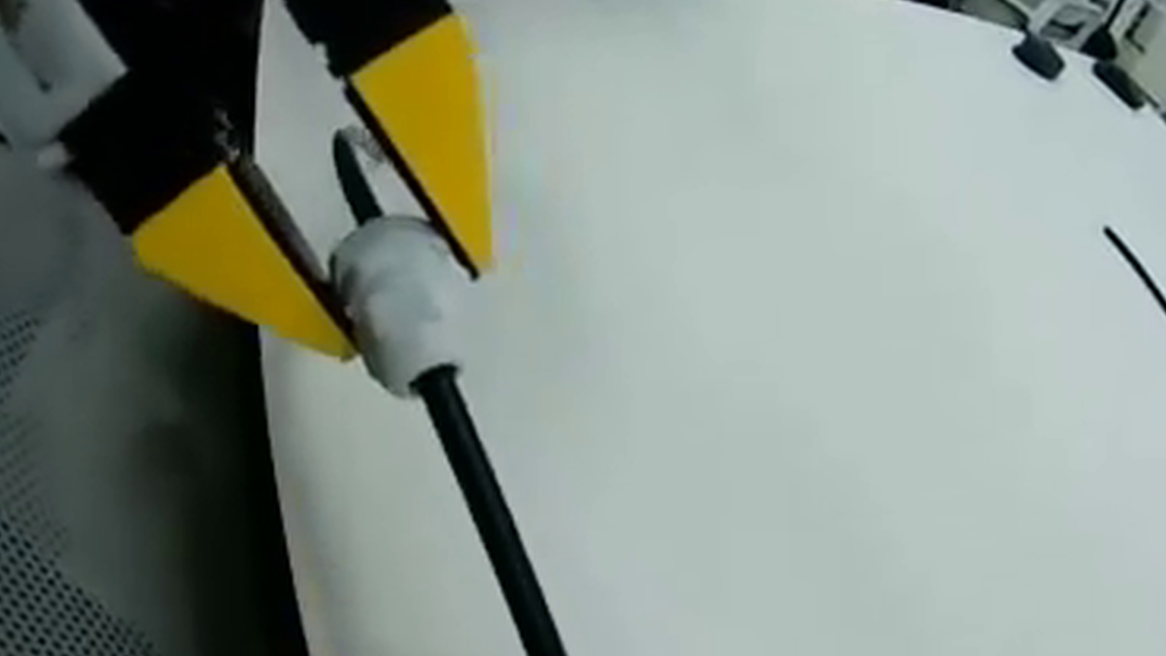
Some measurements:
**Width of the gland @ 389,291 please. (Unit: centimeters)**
2.2

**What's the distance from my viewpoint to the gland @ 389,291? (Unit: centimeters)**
10.7

